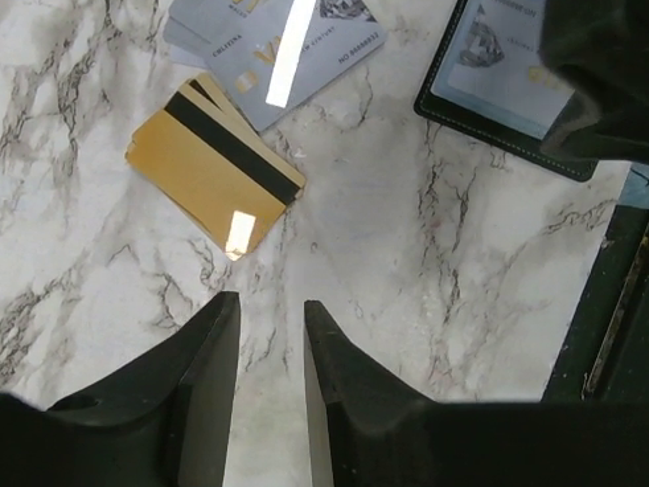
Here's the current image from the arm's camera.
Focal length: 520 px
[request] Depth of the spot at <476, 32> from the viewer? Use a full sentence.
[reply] The camera's distance to the spot at <476, 32> comes out to 27.4 cm.
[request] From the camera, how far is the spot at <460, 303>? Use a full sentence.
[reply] The spot at <460, 303> appears at a camera distance of 29.4 cm.
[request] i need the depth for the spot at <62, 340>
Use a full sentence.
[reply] The spot at <62, 340> has a depth from the camera of 28.8 cm.
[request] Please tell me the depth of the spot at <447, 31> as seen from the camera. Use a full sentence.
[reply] In this image, the depth of the spot at <447, 31> is roughly 28.1 cm.
